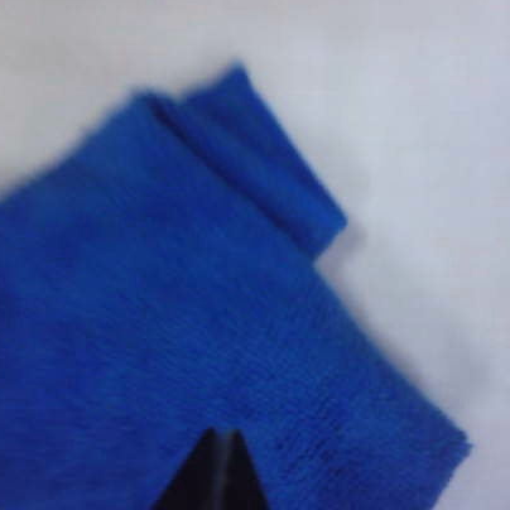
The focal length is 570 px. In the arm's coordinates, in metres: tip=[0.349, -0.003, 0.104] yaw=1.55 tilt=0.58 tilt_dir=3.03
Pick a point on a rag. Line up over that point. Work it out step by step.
Rag: at (116, 321)
Going straight down, the gripper lands at: (229, 370)
Error right in the picture ≈ -0.030 m
Error up in the picture ≈ 0.011 m
Picture right, in the arm's axes = (cos(yaw), sin(yaw)) = (cos(1.55), sin(1.55)) = (0.021, 1.000)
Picture up, in the arm's axes = (-sin(yaw), cos(yaw)) = (-1.000, 0.021)
Move = error right × picture right + error up × picture up = -0.030 × (0.021, 1.000) + 0.011 × (-1.000, 0.021) = (-0.012, -0.030) m
New position = tip + move = (0.349, -0.003) + (-0.012, -0.030) = (0.337, -0.033) m
Distance to move = √((-0.012)² + (-0.030)²) = 0.032 m
Lined up to begin with (within 0.02 m)? 0.032 ≥ 0.02, so no
